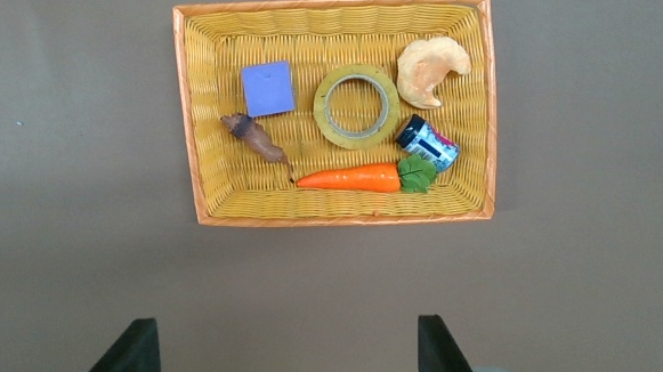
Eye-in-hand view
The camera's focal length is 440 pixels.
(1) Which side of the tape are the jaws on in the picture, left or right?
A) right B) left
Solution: B) left
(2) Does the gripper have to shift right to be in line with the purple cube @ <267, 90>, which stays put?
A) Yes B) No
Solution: B) No
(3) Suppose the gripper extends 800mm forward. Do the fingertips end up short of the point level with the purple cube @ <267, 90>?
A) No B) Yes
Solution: A) No
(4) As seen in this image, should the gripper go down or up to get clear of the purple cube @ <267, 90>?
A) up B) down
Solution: B) down
